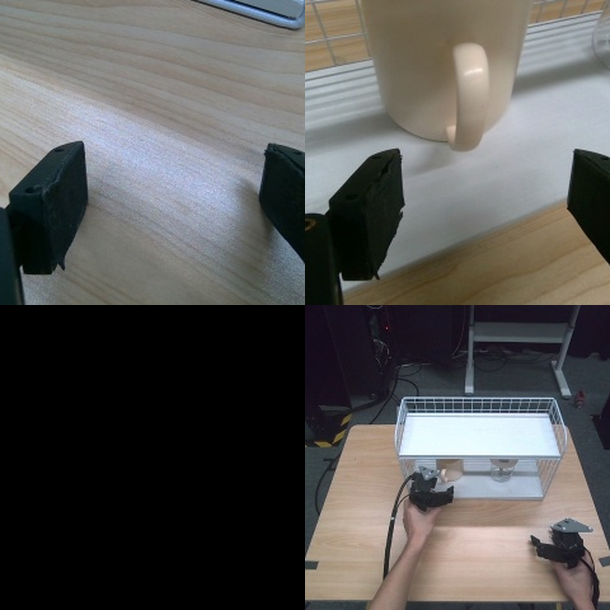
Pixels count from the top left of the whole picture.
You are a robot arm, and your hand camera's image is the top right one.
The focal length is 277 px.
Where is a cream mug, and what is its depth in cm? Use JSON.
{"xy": [444, 65], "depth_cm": 11.8}
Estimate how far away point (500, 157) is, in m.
0.17
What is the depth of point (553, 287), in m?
0.15
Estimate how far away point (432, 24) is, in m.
0.10
